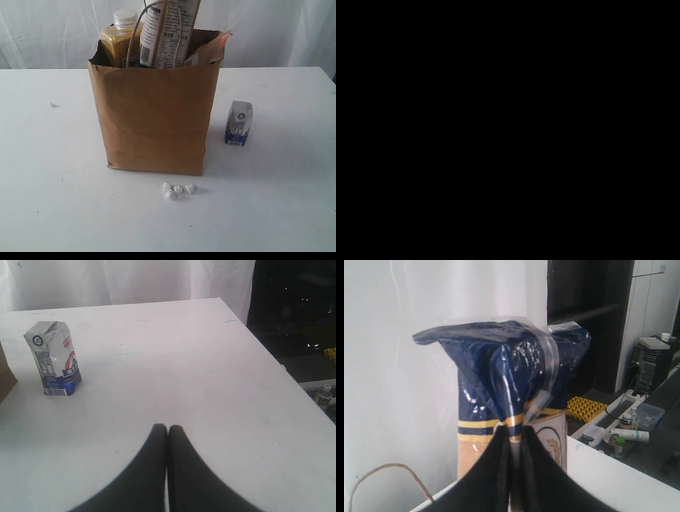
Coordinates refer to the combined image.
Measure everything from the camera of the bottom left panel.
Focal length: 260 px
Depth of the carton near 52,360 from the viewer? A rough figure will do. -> 36 centimeters.
